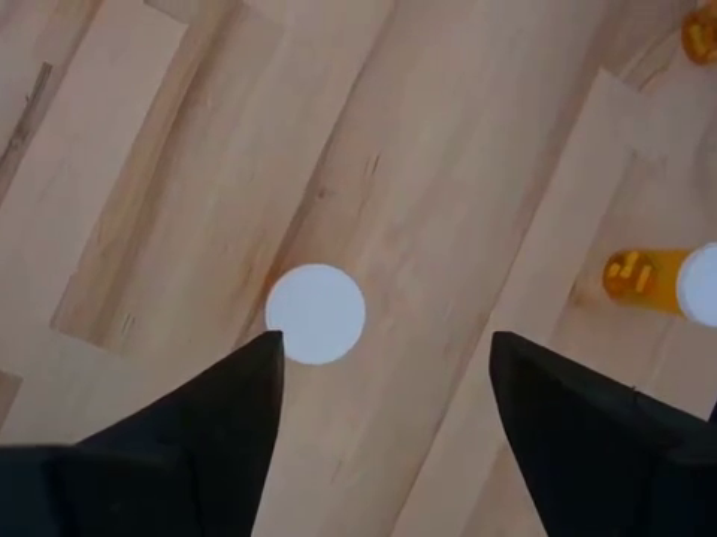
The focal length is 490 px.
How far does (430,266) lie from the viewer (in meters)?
0.296

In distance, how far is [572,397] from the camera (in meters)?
0.075

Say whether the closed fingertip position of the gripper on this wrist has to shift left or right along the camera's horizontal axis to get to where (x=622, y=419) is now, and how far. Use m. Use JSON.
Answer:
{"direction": "right", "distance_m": 0.028}

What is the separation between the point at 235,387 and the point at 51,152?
0.230 metres

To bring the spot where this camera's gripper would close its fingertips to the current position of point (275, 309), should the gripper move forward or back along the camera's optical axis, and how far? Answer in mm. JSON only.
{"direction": "forward", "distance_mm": 99}

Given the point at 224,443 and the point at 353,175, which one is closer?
the point at 224,443

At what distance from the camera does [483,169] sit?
300 mm

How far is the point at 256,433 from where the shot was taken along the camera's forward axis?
0.272 ft

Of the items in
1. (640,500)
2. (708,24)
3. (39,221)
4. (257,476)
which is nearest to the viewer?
(640,500)

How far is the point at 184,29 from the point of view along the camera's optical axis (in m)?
0.254

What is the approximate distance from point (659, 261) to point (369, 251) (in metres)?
0.175

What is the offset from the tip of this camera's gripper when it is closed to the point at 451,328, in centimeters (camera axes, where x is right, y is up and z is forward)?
(5.0, -1.8, 19.3)

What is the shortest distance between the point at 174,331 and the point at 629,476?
24.2cm

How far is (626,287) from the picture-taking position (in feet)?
1.029

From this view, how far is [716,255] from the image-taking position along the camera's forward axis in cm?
26.5

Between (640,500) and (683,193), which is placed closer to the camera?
(640,500)

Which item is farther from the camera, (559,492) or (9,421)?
(9,421)

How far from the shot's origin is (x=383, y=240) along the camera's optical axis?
0.288 m

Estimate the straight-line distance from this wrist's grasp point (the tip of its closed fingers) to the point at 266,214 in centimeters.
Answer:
17.9

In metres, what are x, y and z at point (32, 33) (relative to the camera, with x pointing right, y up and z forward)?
(-0.163, 0.118, 0.237)

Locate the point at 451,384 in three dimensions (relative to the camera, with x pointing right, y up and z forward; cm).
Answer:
(5.9, -7.3, 30.5)

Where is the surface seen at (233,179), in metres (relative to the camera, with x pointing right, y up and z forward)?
(-0.069, 0.049, 0.265)

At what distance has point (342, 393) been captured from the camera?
288mm

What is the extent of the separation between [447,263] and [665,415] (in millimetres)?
232

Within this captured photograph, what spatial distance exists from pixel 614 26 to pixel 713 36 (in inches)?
2.43

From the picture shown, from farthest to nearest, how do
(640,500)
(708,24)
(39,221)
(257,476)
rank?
(708,24), (39,221), (257,476), (640,500)

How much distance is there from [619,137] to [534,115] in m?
0.065
